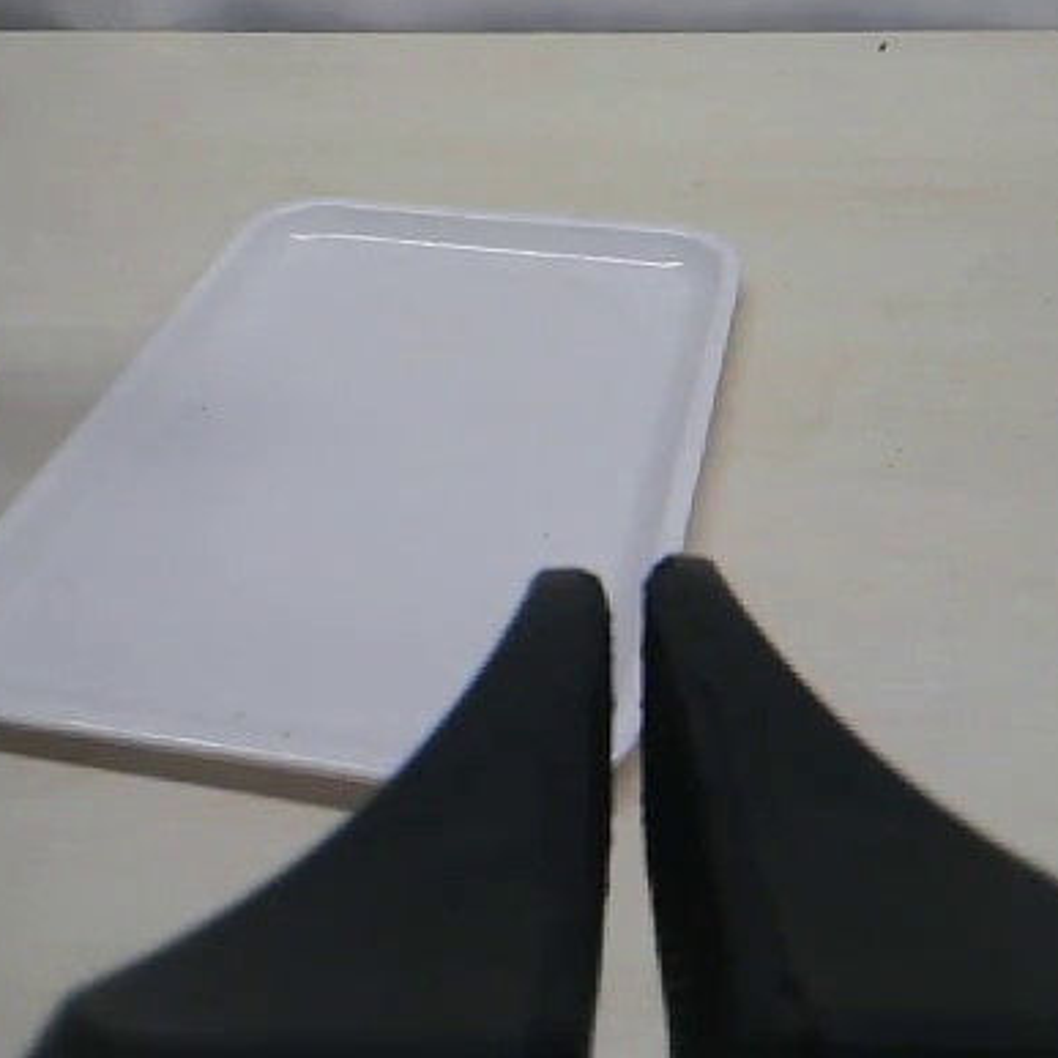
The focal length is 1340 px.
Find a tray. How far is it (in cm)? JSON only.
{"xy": [395, 414], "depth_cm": 44.6}
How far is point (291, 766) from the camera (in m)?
0.33
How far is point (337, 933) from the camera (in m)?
0.06
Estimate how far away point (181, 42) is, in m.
0.72
